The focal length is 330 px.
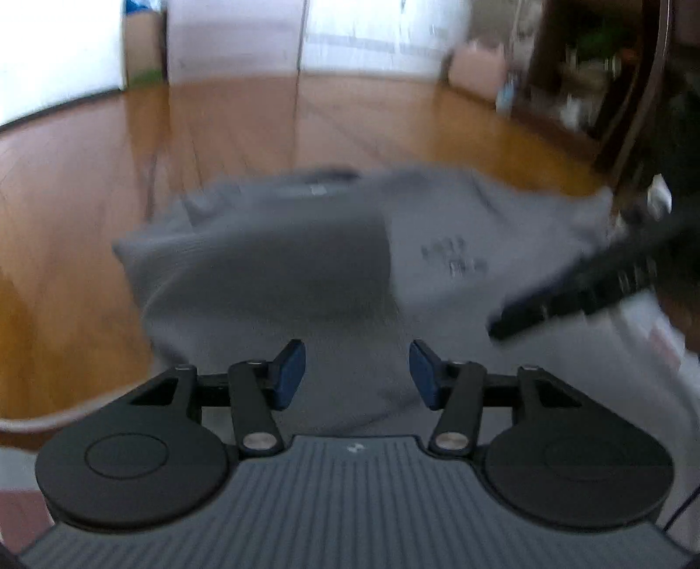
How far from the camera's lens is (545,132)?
78.8 centimetres

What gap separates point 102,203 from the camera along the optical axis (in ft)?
0.944

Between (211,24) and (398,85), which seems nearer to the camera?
(211,24)

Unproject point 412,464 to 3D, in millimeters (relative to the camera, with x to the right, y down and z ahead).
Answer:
(10, 36, 54)

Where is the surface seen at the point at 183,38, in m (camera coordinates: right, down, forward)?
(-0.521, -0.701, 0.654)

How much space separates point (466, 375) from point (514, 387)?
0.016 meters

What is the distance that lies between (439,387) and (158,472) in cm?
8.2

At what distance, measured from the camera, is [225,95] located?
62.7 cm

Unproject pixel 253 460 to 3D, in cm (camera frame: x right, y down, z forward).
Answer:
(-2.1, 3.6, 5.3)

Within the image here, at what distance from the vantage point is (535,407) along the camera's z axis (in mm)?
68

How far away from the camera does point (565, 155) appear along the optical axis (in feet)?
2.420

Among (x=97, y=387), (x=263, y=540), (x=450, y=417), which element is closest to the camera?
(x=263, y=540)

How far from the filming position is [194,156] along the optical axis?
0.385 metres

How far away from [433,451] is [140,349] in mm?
211

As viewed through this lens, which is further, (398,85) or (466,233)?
(398,85)

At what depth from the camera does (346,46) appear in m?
0.921

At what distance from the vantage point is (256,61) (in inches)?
32.16

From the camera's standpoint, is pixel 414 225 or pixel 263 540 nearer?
pixel 263 540

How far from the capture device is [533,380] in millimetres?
83

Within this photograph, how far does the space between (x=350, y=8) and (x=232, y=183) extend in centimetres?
94.6

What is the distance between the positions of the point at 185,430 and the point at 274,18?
43.43 inches

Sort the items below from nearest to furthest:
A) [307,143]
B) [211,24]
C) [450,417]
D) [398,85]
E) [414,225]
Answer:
[450,417] < [414,225] < [307,143] < [211,24] < [398,85]

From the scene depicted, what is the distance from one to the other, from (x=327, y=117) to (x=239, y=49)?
1.795 feet
